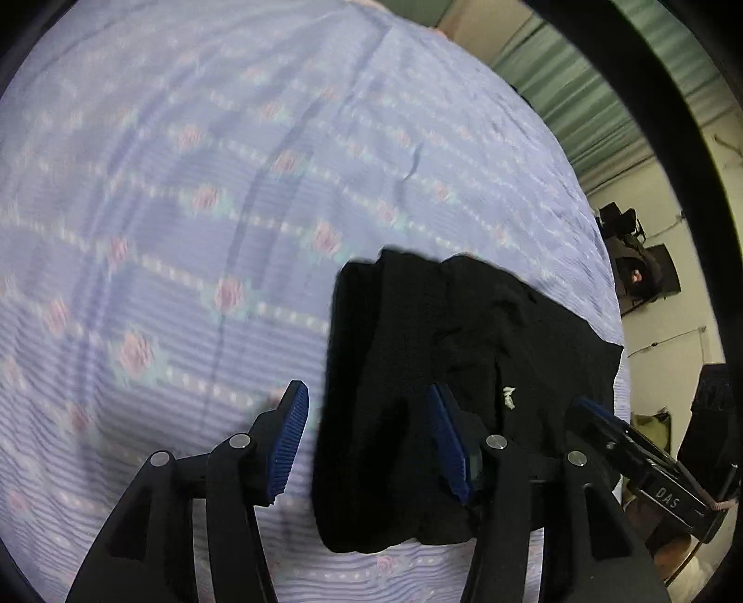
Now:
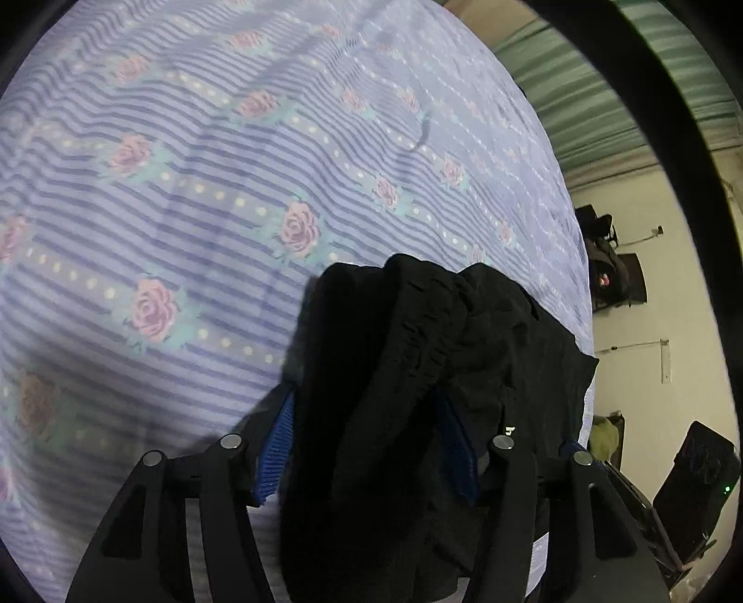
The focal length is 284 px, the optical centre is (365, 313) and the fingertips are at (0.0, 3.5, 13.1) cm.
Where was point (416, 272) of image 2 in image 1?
[399, 262]
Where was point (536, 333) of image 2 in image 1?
[536, 318]
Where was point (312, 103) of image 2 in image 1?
[324, 155]
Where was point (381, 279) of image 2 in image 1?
[376, 270]
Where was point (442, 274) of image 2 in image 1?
[424, 264]
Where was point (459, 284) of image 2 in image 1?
[445, 272]
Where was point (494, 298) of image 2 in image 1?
[481, 285]
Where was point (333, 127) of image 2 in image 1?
[342, 171]
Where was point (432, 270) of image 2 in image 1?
[414, 261]
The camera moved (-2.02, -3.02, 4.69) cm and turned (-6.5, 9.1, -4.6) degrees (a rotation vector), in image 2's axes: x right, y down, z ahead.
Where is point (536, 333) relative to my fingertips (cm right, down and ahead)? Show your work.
Match in image 1: (536, 318)
Lens distortion: large, but it has little effect on this depth
Corrected for the turn = (536, 318) rotated by (6.5, -9.1, 4.6) degrees = (480, 298)
Parallax in x = 480 - 536 = -56 px
Pixels from centre = 480 - 365 = 115 px
Depth = (focal length · move right - pixels from centre · move ahead) / parallax = (284 · (-2.02) - 115 · 4.69) / (-56) = (-573.68 - 539.35) / (-56) = -1113.03 / (-56) = 19.9 cm
Right of the camera ≈ 13.7 cm
Down from the camera ≈ 1.6 cm
From the fingertips = (right, down, depth) - fingertips = (13.7, 1.6, 19.9) - (0.0, 3.5, 13.1) = (13.7, -1.9, 6.8) cm
Would closing now pinch that exact spot? no
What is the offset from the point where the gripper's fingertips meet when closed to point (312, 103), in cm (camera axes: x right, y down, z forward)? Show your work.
Match in image 1: (324, 155)
Lens distortion: too large to triangulate
Estimated depth ≈ 11.1 cm
Right of the camera ≈ -2.7 cm
Down from the camera ≈ -10.4 cm
From the fingertips = (right, down, depth) - fingertips = (-2.7, -10.4, 11.1) - (0.0, 3.5, 13.1) = (-2.7, -13.9, -2.0) cm
Would closing now pinch that exact spot? no
